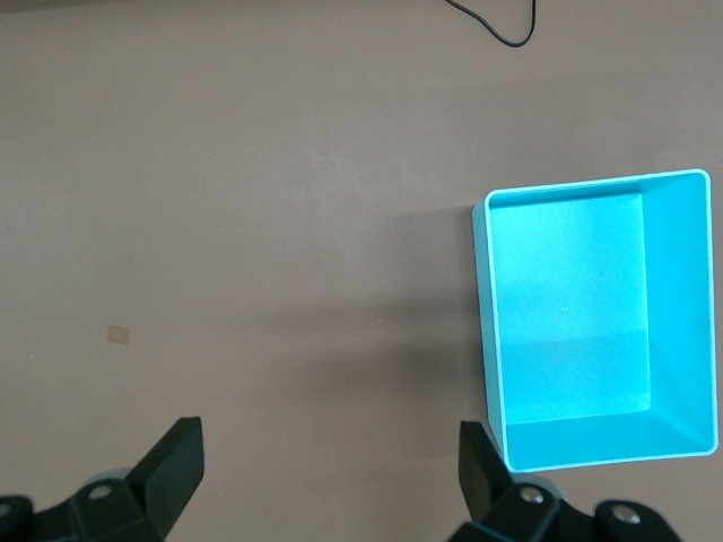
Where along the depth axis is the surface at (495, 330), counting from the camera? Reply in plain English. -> The surface at (495, 330) sits about 491 millimeters away.
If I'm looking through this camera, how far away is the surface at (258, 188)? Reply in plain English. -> That's 572 millimeters.
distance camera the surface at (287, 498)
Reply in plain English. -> The depth is 602 millimeters.
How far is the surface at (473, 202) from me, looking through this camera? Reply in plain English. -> 570 millimeters.
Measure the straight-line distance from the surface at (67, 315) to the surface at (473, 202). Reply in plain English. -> About 565 millimeters, straight-line.
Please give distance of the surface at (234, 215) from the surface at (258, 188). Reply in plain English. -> Around 47 millimeters, point to point.
